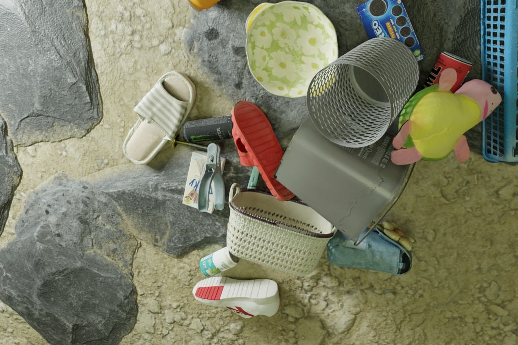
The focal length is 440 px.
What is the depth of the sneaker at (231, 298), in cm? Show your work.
Edges: (193, 294), (279, 299)
Real span parallel to the image plane ≈ 23.3 cm
Span in pixels = sqrt((279 - 193)^2 + (299 - 294)^2) = 86 px
Depth = focal length * real span / span in pixels = 440 * 23.3 / 86 = 119.2 cm
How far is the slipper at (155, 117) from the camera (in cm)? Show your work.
Edges: (191, 80), (125, 156)
Real span parallel to the image plane ≈ 24.1 cm
Span in pixels = sqrt((191 - 125)^2 + (156 - 80)^2) = 101 px
Depth = focal length * real span / span in pixels = 440 * 24.1 / 101 = 105.0 cm
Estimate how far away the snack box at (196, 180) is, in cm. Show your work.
Edges: (203, 151), (203, 211)
Real span parallel to the image plane ≈ 15.0 cm
Span in pixels = 211 - 151 = 60 px
Depth = focal length * real span / span in pixels = 440 * 15.0 / 60 = 110.0 cm
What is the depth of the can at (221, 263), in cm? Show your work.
Edges: (202, 273), (236, 256)
Real span parallel to the image plane ≈ 10.1 cm
Span in pixels = sqrt((236 - 202)^2 + (273 - 256)^2) = 38 px
Depth = focal length * real span / span in pixels = 440 * 10.1 / 38 = 116.9 cm
